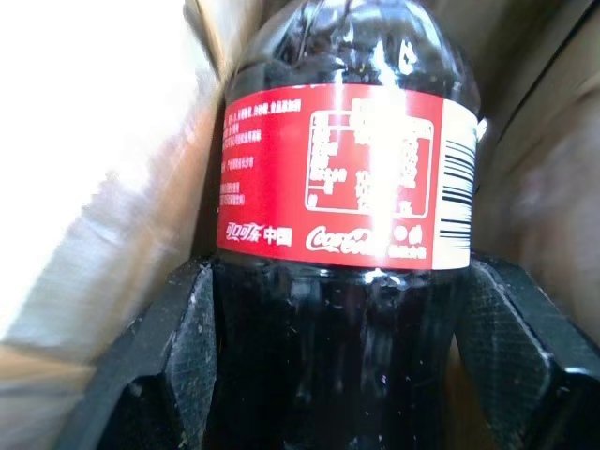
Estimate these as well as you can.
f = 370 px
* **the point at (185, 398) distance from the cola bottle seen at (341, 178) (mm):** 49
* **the cola bottle seen at (341, 178) camera distance (mm):** 67
* **camera-to-point at (113, 160) distance (mm):** 64
* **estimated depth of the point at (203, 331) (mm):** 75
* **3D dist the point at (184, 274) to the point at (203, 331) (mm):** 12
* **the point at (113, 160) to the point at (248, 267) straight line (mm):** 31
